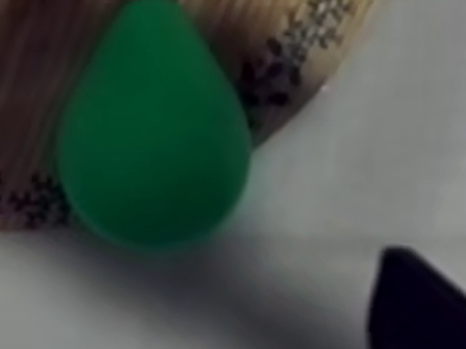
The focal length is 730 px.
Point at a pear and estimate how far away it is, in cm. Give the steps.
Position in the image: (153, 130)
Endpoints: (100, 234), (211, 50)
Size in pixels = √((211 - 100)² + (234 - 50)²) = 215 px
Physical size ≈ 6.5 cm
Distance = focal length · physical size / size in pixels = 730 · 6.5 / 215 = 22.1 cm
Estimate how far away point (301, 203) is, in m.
0.284
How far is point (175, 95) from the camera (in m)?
0.204
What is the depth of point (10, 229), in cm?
26.9
